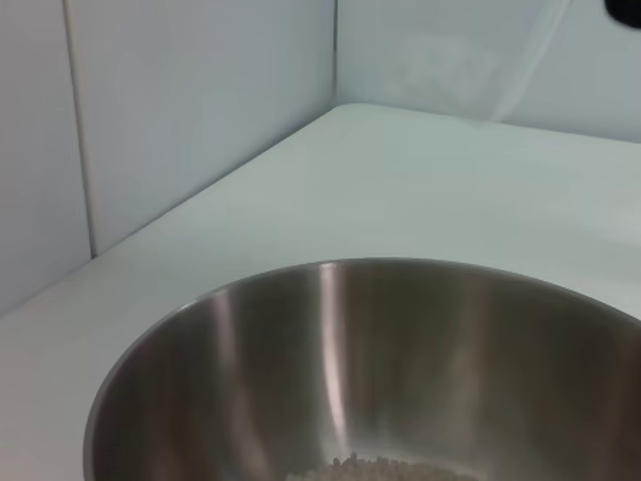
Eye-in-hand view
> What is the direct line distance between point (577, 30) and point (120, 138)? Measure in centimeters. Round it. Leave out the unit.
42
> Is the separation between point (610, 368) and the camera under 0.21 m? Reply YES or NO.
NO.
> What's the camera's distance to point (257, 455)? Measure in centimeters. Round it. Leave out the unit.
38
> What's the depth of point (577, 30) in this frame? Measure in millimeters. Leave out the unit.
775
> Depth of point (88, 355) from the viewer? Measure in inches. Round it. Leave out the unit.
19
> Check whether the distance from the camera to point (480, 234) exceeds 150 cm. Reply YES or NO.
NO.
